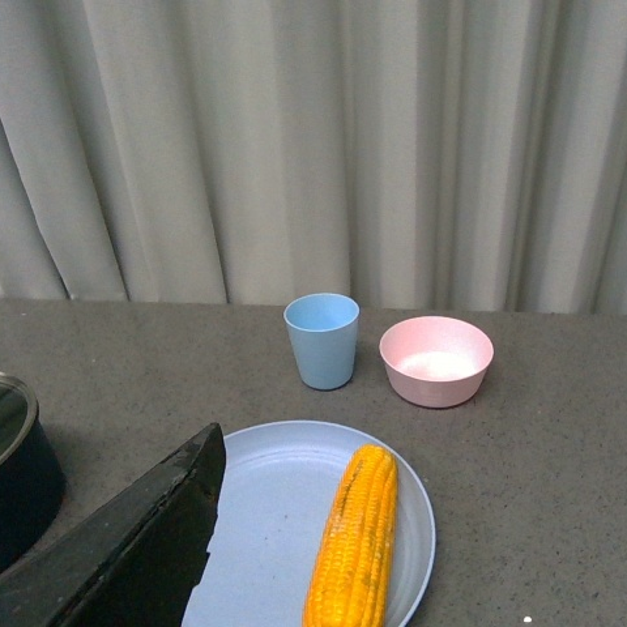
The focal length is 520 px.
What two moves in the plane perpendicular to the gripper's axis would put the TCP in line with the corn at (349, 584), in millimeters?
31 to the left, then 228 down
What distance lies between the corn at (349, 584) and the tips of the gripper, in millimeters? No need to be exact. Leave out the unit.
257
